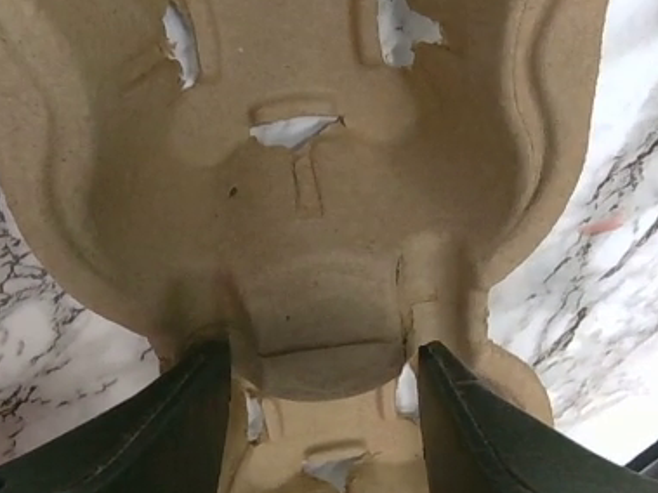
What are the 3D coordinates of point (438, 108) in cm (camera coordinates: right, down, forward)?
(2.4, -3.0, 14.8)

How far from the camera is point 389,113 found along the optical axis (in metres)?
0.159

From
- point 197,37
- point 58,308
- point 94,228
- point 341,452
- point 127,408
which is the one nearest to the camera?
point 127,408

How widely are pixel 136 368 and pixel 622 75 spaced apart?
15.0 centimetres

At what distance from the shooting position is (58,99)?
112mm

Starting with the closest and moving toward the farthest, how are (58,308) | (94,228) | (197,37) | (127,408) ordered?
1. (127,408)
2. (94,228)
3. (197,37)
4. (58,308)

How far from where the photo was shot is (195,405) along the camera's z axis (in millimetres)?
113

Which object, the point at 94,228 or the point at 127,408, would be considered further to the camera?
the point at 94,228

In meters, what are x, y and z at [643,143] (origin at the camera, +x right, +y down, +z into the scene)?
(0.083, -0.027, 0.177)

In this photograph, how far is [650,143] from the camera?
17.7cm

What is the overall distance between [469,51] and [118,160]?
0.070 metres

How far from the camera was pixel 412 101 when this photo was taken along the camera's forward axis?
0.156 meters

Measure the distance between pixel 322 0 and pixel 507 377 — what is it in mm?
93

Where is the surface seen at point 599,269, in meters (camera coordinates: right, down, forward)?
(0.079, 0.007, 0.196)

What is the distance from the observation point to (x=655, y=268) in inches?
7.80

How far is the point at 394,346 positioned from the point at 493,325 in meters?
0.067

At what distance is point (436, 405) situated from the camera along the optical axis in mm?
114

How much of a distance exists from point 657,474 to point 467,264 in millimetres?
170

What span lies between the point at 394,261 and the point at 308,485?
0.108 m

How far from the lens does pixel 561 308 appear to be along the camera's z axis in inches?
7.90

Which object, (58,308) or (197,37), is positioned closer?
(197,37)

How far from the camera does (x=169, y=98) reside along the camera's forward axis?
5.74 inches

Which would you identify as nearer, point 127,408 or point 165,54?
point 127,408
